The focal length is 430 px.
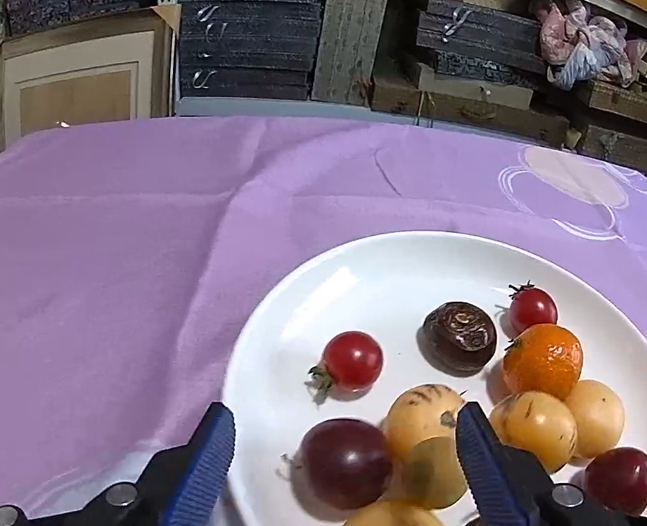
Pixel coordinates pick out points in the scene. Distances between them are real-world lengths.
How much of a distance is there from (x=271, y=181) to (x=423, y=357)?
0.21 m

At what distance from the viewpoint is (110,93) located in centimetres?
103.1

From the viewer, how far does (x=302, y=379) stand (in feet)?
0.71

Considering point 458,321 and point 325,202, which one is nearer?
point 458,321

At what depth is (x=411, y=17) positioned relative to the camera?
110.0cm

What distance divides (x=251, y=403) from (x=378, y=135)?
0.40 m

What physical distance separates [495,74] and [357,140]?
2.849 feet

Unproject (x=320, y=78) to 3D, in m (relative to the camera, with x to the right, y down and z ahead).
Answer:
(-0.014, -0.538, 1.178)

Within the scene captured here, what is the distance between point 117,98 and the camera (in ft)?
3.42

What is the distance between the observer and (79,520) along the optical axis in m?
0.06

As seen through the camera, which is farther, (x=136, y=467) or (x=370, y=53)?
(x=370, y=53)

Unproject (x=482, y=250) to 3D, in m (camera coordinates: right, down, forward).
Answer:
(0.108, -0.010, 0.282)

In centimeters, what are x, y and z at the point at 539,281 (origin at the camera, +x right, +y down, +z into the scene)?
(14.8, 1.1, 27.1)

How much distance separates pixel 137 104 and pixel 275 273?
39.87 inches

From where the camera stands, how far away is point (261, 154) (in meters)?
0.44

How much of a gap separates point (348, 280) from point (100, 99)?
111.3 cm

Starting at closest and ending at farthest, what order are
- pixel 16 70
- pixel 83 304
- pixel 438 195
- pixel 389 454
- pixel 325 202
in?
pixel 389 454 → pixel 83 304 → pixel 325 202 → pixel 438 195 → pixel 16 70

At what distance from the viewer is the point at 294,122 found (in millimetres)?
512

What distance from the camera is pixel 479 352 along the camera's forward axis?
0.22 metres

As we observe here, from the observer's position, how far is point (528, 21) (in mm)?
1006

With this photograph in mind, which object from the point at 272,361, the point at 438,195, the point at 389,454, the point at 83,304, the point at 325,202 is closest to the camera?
the point at 389,454

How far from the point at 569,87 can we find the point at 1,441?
133.6 centimetres

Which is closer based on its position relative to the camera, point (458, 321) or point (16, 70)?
point (458, 321)
